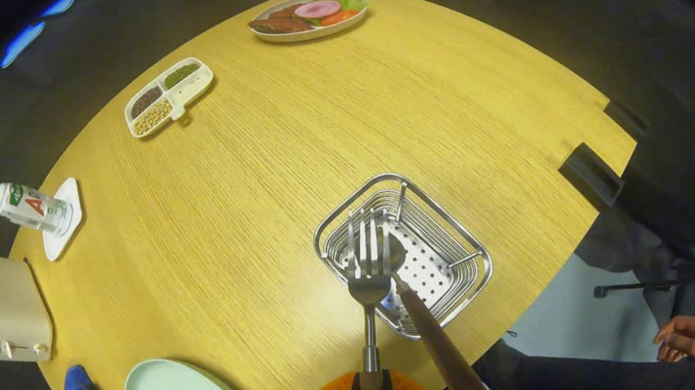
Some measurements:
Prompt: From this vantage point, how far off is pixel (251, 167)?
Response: 32.7cm

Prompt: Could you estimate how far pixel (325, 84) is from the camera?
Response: 37.5cm

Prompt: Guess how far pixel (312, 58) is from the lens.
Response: 41.6cm

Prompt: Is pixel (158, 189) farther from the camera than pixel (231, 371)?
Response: Yes

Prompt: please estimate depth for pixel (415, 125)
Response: 32.5cm

